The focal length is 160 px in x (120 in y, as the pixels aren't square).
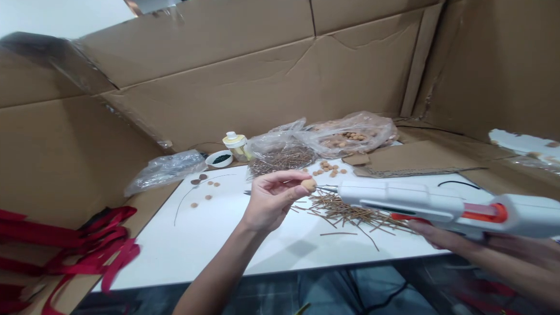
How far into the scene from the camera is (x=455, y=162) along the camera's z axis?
396mm

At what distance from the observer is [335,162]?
519mm

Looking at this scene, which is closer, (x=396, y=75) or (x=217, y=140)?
(x=396, y=75)

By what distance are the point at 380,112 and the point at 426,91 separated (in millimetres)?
169

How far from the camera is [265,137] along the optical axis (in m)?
0.510

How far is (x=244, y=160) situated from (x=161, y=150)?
17.84 inches

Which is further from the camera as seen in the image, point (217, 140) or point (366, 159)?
point (217, 140)

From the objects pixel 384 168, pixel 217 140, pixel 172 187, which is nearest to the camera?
pixel 384 168

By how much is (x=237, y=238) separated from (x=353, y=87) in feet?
2.329

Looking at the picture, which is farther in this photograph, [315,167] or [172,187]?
[172,187]

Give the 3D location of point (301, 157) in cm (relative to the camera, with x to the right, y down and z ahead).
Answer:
(7.3, 0.0, 52.4)

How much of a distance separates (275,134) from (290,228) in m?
0.348

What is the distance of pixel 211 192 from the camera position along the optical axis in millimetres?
550

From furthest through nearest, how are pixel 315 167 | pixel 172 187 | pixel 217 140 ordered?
pixel 217 140 → pixel 172 187 → pixel 315 167

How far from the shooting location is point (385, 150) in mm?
510

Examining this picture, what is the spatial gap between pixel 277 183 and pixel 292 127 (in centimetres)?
44.6

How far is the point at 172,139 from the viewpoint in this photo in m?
0.748

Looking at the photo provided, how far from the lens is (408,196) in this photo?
10.7 cm

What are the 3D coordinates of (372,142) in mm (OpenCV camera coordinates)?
(288, -63, 473)

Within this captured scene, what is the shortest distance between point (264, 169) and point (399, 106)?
678mm

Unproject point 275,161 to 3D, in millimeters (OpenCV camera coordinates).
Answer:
(-15, 16, 536)

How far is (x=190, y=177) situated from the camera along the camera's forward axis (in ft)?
2.162

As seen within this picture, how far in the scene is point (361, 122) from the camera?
46.1 cm
